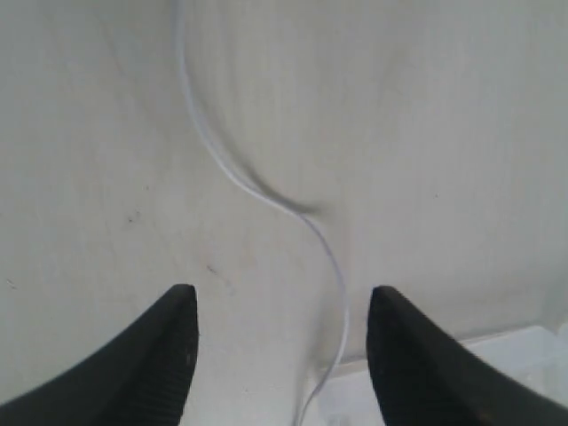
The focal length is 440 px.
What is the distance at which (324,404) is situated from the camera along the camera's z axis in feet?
0.566

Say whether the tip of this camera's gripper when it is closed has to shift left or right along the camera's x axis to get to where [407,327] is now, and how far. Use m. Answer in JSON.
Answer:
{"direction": "right", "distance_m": 0.027}

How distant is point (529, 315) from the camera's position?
0.168 metres

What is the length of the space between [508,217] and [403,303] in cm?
7.6

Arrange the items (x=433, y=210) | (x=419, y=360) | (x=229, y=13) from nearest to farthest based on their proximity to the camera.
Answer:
(x=419, y=360)
(x=229, y=13)
(x=433, y=210)

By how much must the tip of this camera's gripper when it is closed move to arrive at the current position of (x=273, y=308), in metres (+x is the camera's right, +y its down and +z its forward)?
(-0.003, 0.009, 0.040)

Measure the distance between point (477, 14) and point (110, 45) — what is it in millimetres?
114

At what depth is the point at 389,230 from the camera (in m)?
0.156

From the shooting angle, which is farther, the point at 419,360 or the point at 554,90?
the point at 554,90

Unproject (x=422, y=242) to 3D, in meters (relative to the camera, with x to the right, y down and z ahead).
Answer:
(0.050, 0.017, 0.158)

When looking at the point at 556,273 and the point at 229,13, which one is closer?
the point at 229,13

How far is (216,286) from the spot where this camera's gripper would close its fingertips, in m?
0.043

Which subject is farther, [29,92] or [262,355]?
[262,355]

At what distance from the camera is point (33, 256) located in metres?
0.149

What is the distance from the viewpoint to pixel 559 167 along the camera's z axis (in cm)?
15.4

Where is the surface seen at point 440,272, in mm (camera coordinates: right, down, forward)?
(58, 28, 161)

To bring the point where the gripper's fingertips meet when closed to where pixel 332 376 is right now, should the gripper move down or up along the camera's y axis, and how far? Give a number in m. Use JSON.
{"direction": "down", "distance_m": 0.038}

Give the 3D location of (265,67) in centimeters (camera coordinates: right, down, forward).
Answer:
(-0.5, -4.1, 13.9)

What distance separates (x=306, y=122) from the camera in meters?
0.144

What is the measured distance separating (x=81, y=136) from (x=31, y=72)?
0.076 ft

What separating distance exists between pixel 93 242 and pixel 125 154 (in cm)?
3.3

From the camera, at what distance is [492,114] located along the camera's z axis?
14.8 cm

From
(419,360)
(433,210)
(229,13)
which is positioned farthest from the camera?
(433,210)

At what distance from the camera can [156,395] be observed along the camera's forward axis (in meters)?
0.085

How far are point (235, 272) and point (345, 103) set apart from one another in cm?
7.0

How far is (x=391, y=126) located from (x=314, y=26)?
4.1cm

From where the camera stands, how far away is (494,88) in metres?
0.146
